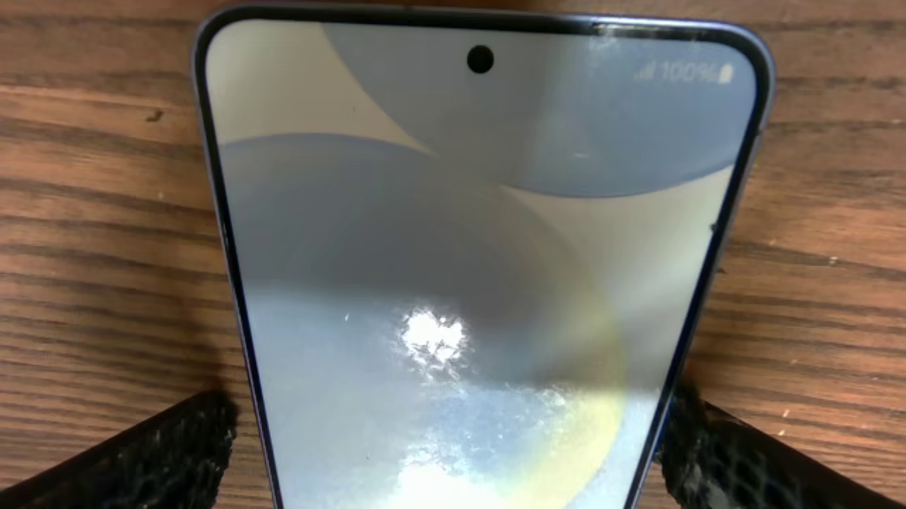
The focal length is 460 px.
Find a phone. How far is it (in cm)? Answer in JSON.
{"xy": [479, 163], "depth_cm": 6.9}
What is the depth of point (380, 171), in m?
0.070
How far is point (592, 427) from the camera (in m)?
0.092
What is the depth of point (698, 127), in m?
0.067
